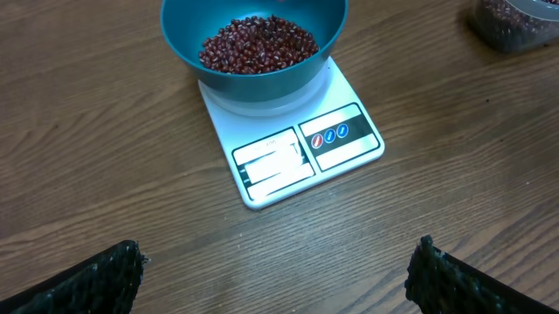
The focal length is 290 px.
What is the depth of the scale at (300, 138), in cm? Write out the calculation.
Real size: about 15.0 cm
Edges: (223, 148), (354, 93)
Apparent size = sqrt((354 - 223)^2 + (148 - 93)^2) = 142 px
Depth = focal length * real size / apparent size = 290 * 15.0 / 142 = 30.6 cm
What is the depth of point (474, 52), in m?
0.35
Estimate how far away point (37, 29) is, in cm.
40.1
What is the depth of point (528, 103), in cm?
31.8
